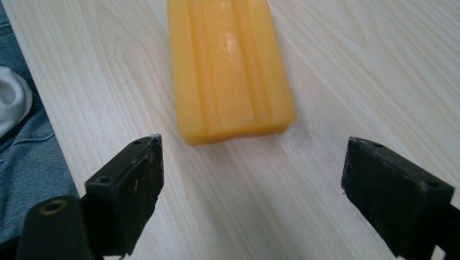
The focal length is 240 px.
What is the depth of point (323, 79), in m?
0.178
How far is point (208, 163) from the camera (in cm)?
16.3
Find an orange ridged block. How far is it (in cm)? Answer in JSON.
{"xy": [235, 103], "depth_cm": 14.4}
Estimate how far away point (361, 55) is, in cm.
18.3
